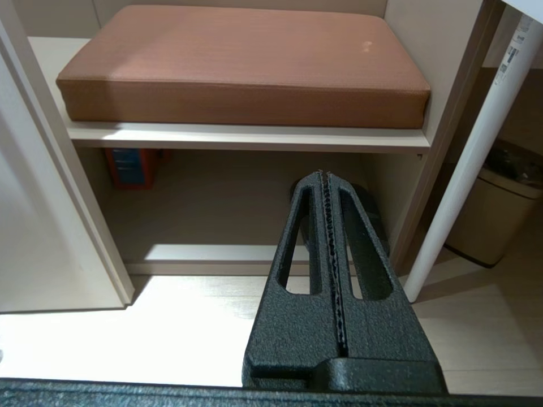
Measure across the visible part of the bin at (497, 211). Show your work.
Actual size: about 32.4 cm
Edge pixels: (473, 261), (528, 150)
Apparent size = sqrt((528 - 473)^2 + (261 - 150)^2) = 124 px
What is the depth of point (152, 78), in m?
0.645
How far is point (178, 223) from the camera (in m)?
0.991
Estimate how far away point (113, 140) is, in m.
0.660
